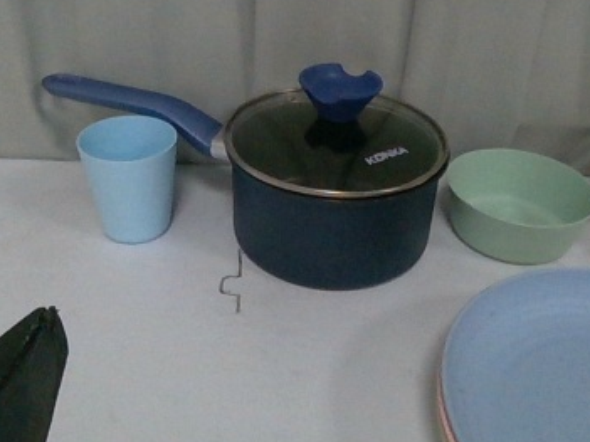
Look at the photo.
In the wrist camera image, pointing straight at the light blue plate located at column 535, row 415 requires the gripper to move down.
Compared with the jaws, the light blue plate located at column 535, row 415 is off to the right.
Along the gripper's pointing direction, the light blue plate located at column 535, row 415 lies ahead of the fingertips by 7.6 inches.
